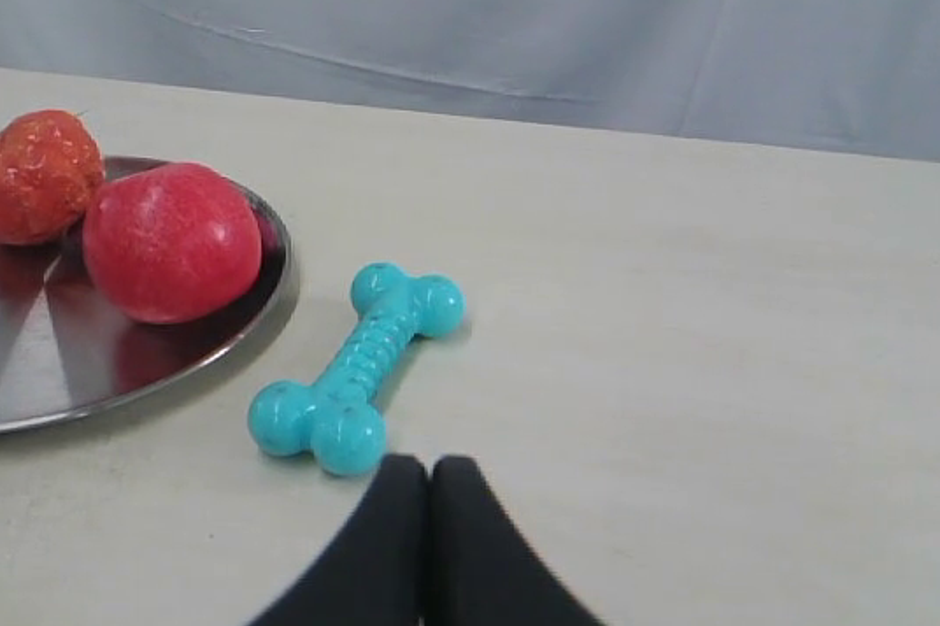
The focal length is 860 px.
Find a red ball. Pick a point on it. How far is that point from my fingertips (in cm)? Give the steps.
Where the fingertips would meet: at (419, 543), depth: about 12.0 cm
Red ball: at (170, 230), depth: about 40.2 cm
Forward = object depth - fingertip depth = 40.2 - 12.0 = 28.2 cm
Right of the fingertips: about -11.2 cm
Down from the fingertips: about -6.6 cm
Distance = sqrt(forward^2 + right^2 + down^2) = sqrt(28.2^2 + (-11.2)^2 + (-6.6)^2) = 31.1 cm
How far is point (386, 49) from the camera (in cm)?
106.6
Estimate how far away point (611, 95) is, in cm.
103.6
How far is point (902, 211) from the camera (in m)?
0.580
